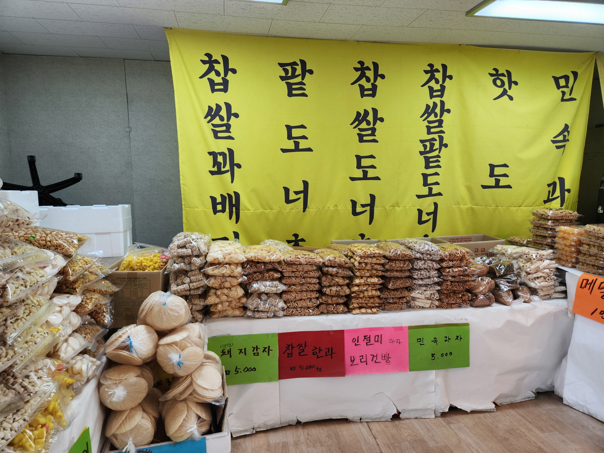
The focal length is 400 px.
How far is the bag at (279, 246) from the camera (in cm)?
252.3
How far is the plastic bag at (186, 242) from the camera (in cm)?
219.5
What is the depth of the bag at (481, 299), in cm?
247.3
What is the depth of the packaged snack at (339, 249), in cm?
258.6
